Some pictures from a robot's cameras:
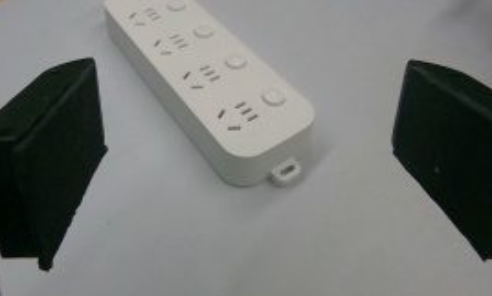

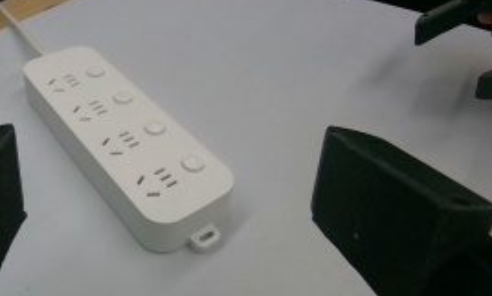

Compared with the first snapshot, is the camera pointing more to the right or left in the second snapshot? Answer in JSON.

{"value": "right"}

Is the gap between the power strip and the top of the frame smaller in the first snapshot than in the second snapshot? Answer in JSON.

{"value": "yes"}

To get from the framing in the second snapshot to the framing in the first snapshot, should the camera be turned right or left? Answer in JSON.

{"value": "left"}

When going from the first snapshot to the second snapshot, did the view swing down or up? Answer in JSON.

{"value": "up"}

